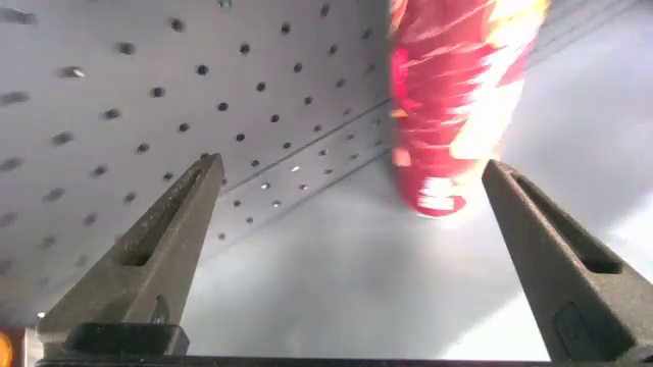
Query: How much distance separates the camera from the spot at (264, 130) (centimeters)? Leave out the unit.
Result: 21.7
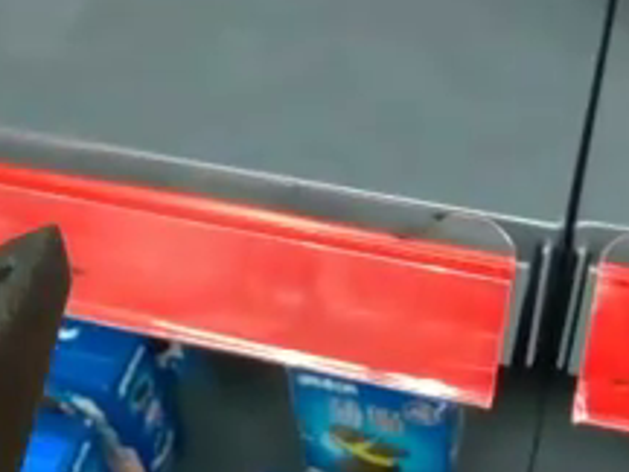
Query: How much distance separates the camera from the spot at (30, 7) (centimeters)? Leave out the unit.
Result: 30.5
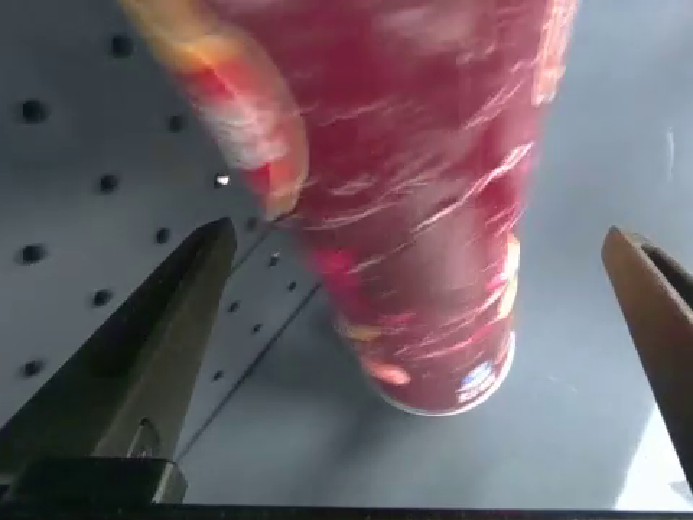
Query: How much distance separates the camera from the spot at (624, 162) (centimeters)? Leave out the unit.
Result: 22.8
